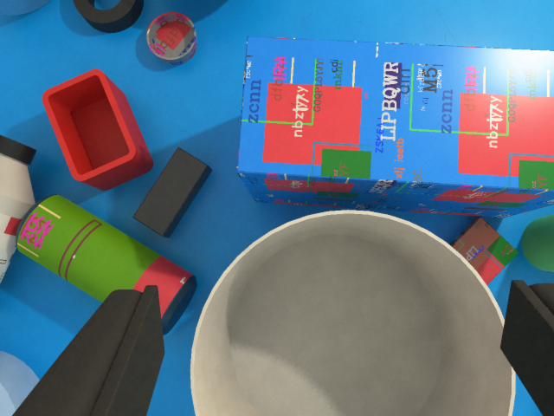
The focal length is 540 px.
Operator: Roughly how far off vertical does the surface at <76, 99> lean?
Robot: around 0 deg
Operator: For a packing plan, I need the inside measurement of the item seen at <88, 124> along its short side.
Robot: around 4.2 centimetres
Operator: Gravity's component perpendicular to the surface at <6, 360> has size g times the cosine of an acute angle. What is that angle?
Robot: around 90 deg
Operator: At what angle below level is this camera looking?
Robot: around 83 deg
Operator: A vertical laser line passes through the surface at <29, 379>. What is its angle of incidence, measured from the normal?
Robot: around 90 deg
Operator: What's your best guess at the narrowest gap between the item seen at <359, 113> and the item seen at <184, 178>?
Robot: around 3.8 centimetres
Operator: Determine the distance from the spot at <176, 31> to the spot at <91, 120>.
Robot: around 10.4 centimetres
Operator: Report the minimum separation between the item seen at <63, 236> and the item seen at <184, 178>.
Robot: around 1.3 centimetres
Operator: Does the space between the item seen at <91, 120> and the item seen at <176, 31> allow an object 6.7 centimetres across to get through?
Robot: no
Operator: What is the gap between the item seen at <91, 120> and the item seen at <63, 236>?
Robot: around 1.8 centimetres
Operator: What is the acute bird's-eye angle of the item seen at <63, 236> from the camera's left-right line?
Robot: around 30 deg
